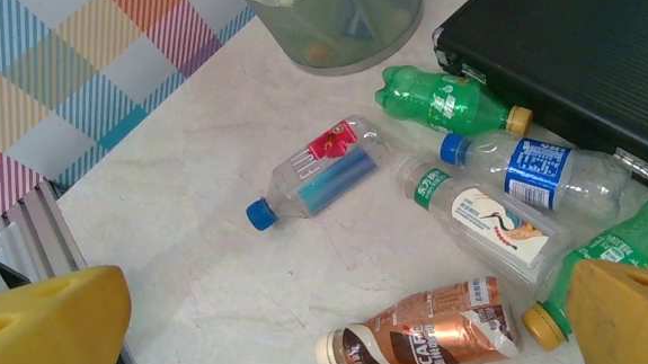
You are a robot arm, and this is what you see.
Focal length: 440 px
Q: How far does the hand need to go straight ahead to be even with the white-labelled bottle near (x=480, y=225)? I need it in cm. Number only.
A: 21.6
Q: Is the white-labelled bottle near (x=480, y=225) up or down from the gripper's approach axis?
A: down
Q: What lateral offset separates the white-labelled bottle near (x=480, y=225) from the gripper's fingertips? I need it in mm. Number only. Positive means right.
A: 112
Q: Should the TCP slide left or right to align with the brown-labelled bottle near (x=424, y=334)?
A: right
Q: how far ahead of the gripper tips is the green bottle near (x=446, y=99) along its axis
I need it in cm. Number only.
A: 33.7
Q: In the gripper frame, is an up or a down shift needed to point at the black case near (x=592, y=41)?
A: down
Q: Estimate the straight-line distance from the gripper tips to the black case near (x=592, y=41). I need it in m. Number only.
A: 0.415
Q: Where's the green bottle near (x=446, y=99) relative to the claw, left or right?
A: right
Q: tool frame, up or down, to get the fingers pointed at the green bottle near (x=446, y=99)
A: down
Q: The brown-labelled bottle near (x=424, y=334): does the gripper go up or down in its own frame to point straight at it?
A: down
